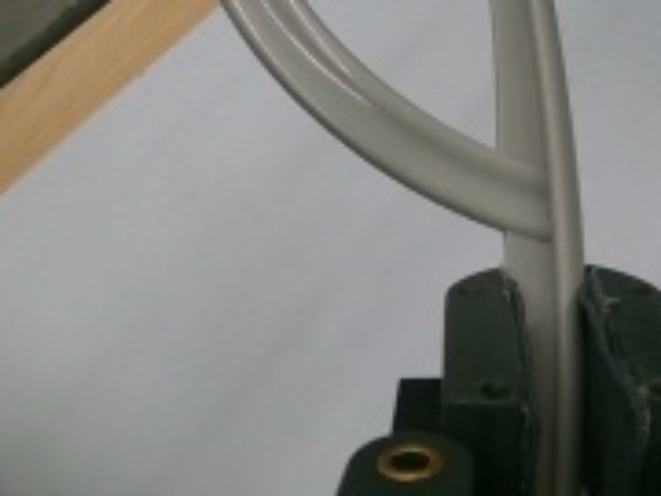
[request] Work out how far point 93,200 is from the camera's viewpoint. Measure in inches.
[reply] 17.9 in.
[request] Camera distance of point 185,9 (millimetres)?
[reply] 560 mm.
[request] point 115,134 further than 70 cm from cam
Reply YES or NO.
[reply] NO.
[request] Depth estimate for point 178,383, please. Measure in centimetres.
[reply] 38.0 cm.
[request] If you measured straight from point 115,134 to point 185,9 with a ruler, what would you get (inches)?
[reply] 4.9 in.
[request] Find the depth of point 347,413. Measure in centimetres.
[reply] 35.3 cm.
